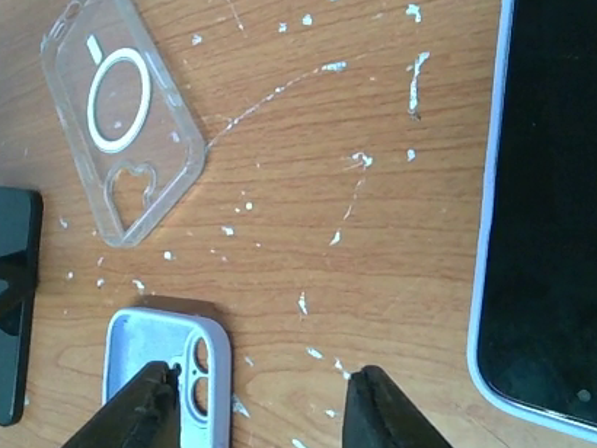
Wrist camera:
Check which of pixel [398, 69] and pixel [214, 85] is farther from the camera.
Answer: The more distant is pixel [214, 85].
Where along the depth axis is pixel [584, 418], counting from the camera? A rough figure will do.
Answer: Maybe 148 millimeters.
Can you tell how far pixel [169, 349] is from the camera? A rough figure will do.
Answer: About 256 millimeters from the camera.
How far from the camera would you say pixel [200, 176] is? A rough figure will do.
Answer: 254 millimeters from the camera.
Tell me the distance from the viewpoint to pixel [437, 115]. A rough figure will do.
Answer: Roughly 186 millimeters from the viewpoint.
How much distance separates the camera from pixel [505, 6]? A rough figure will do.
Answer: Maybe 161 millimeters.
